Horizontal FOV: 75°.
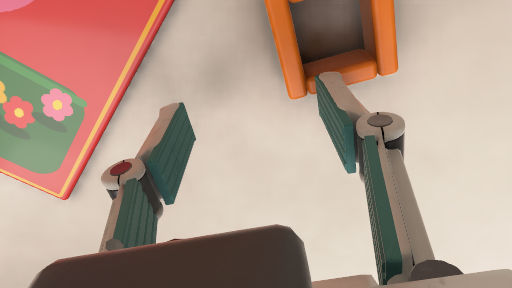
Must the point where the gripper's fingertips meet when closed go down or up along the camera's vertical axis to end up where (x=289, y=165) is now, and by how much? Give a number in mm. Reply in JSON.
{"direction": "down", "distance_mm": 26}

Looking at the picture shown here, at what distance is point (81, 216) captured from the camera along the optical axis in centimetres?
26.1

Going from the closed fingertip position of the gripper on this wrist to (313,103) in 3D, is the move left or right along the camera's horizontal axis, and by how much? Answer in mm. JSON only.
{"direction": "right", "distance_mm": 38}

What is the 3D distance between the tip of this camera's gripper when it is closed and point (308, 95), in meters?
0.06

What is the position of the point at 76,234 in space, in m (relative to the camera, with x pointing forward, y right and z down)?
(0.270, -0.144, 0.073)

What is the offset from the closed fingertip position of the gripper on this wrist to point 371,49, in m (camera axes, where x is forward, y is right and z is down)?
(0.008, 0.064, -0.040)

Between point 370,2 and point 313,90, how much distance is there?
0.05 meters

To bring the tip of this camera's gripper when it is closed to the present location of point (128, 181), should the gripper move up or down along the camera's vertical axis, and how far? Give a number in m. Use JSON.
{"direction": "down", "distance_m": 0.025}

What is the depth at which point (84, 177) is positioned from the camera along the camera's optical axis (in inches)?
9.51

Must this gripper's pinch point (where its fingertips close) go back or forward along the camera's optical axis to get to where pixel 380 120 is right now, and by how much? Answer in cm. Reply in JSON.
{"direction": "back", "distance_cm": 5.0}

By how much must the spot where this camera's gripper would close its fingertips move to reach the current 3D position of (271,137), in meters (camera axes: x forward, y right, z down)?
(0.054, 0.012, 0.007)

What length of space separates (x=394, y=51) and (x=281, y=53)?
0.190 feet

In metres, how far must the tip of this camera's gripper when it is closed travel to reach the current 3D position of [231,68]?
0.05

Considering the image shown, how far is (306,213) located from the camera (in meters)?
0.26

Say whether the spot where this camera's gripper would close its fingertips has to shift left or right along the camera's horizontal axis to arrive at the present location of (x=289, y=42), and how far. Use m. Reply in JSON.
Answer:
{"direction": "right", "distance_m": 0.019}

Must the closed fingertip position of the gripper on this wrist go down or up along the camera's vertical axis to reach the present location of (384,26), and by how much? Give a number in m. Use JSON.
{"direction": "up", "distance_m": 0.047}

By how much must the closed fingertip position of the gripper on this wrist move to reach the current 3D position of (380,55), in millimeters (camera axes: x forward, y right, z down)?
(1, 66, -35)

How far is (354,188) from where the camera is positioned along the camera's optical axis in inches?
9.85

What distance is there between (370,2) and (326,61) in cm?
3.9

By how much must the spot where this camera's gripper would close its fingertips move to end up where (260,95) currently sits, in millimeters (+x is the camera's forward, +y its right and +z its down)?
(39, 5, -19)
